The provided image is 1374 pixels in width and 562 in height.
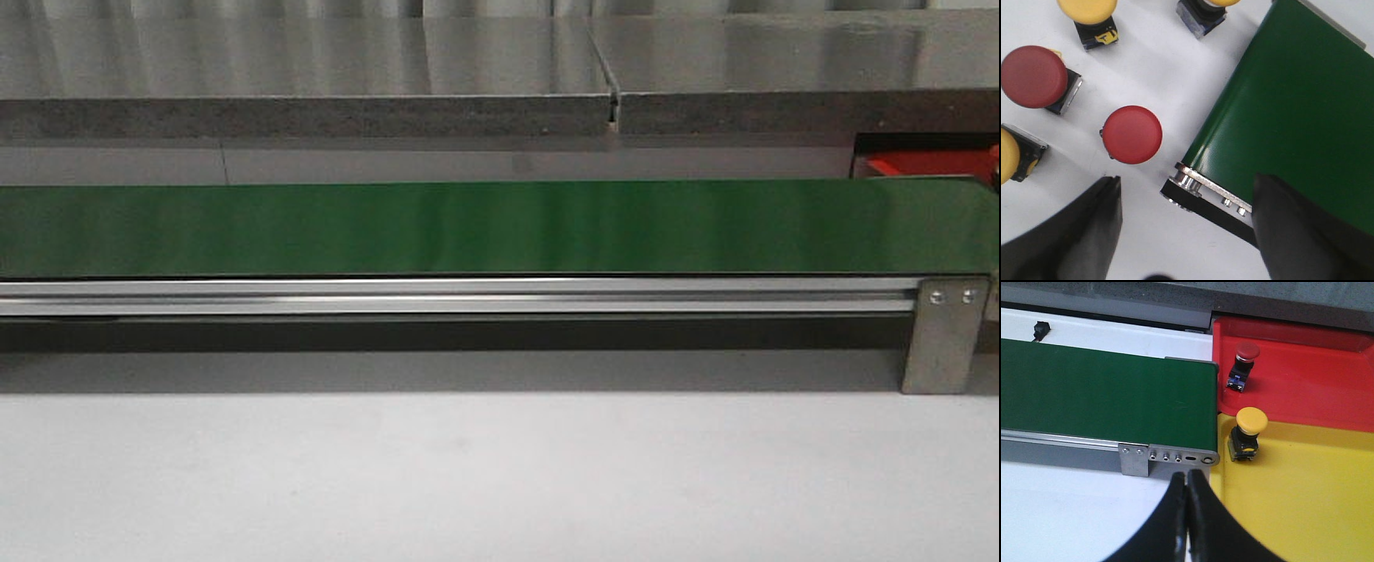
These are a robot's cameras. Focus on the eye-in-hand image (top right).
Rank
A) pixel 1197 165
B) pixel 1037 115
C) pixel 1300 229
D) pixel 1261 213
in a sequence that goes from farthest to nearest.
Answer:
pixel 1037 115, pixel 1197 165, pixel 1261 213, pixel 1300 229

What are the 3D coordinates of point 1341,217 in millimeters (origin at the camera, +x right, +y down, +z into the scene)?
(118, 59, 237)

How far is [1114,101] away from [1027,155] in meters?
0.083

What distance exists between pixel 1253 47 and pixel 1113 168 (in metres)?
0.154

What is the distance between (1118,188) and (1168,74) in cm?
18.0

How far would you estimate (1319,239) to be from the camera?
0.075 meters

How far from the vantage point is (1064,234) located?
0.075m

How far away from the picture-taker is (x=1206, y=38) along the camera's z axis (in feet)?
0.931

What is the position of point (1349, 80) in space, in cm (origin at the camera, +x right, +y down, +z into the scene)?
(12.6, -4.7, 23.6)

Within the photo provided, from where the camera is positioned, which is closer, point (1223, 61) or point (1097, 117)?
point (1097, 117)

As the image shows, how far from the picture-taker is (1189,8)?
0.253 m

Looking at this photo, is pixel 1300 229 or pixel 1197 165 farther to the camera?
pixel 1197 165

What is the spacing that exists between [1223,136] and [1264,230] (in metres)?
0.110

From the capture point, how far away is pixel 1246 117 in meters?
0.219

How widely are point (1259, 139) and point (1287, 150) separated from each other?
0.023 m

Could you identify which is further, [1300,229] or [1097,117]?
[1097,117]

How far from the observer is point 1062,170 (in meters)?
0.258

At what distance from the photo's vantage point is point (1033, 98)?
7.22 inches

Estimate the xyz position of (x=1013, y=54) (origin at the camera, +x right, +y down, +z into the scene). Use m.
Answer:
(-0.104, -0.051, 0.181)

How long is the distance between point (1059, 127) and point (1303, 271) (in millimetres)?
228

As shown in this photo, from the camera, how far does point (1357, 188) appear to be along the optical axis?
0.784 ft

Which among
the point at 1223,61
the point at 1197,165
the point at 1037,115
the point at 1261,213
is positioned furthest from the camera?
the point at 1223,61

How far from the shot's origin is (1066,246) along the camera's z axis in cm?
7.1
